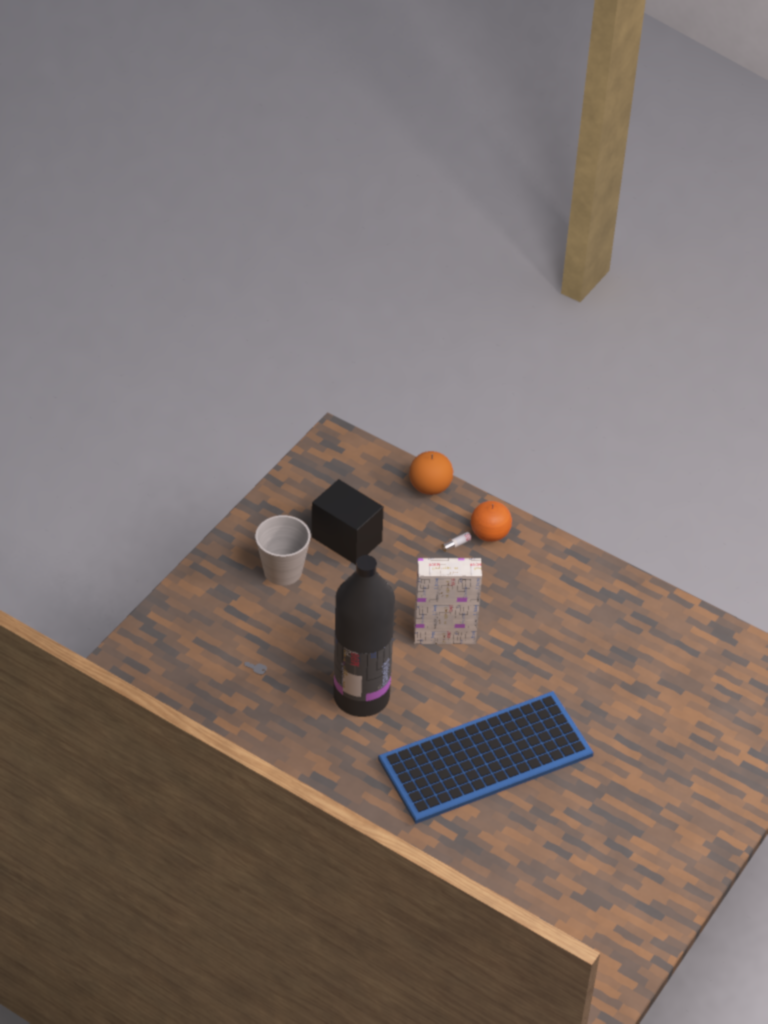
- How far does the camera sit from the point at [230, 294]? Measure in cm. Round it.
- 518 cm
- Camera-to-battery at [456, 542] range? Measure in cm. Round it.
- 384 cm
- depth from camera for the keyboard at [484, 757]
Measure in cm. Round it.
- 355 cm
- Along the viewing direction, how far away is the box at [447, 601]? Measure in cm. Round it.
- 364 cm
